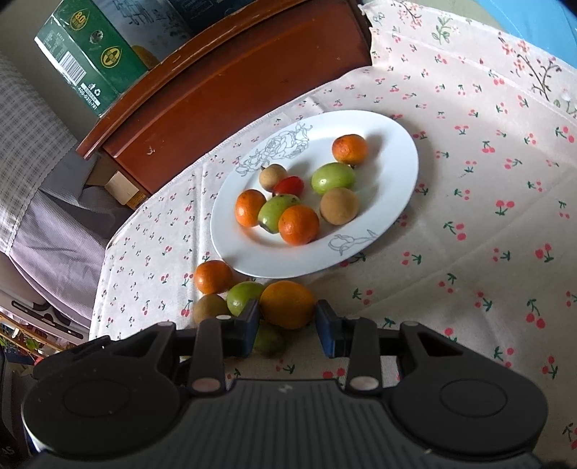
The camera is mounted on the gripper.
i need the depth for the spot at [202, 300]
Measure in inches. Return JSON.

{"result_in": 8}

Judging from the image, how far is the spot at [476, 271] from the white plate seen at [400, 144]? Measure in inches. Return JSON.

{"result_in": 5}

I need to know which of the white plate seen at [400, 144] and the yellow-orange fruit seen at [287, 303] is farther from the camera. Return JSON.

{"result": "white plate"}

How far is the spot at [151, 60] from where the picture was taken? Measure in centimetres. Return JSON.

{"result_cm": 27}

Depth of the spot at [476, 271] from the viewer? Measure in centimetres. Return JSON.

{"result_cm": 13}

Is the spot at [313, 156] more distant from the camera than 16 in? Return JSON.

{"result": false}

